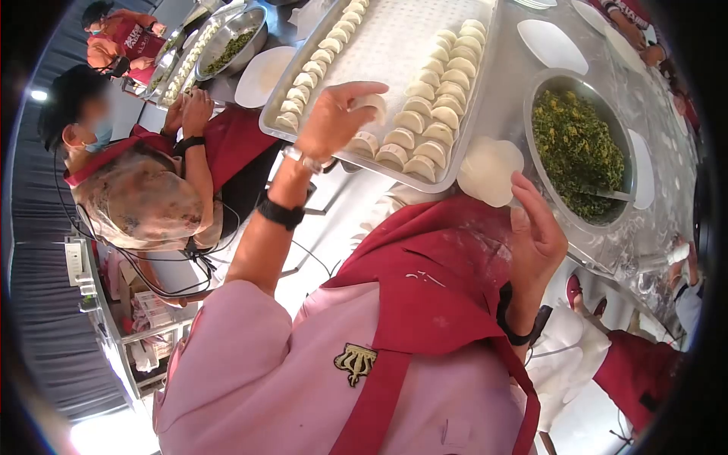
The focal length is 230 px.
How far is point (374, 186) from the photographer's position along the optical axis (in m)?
0.916

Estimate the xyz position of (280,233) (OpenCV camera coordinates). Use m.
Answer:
(-0.095, 0.019, 0.275)

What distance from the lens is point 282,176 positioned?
25.1 centimetres

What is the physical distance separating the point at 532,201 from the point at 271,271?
0.324 m

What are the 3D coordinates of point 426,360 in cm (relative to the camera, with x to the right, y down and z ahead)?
(6.3, 13.0, 17.7)

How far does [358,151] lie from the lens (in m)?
0.386

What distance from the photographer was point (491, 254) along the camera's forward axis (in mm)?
402

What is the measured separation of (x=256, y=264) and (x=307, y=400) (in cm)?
18.4

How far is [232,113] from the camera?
0.651 meters

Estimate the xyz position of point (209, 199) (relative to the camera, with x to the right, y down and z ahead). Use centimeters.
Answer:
(-36.1, -4.5, 48.1)

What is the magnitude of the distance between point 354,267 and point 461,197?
266 millimetres

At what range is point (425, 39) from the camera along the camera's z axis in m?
0.388

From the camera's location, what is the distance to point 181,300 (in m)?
0.461

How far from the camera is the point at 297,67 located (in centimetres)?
42.8

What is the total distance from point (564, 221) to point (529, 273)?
221mm

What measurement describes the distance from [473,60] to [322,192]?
2.854 ft

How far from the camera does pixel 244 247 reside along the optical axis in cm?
26.2
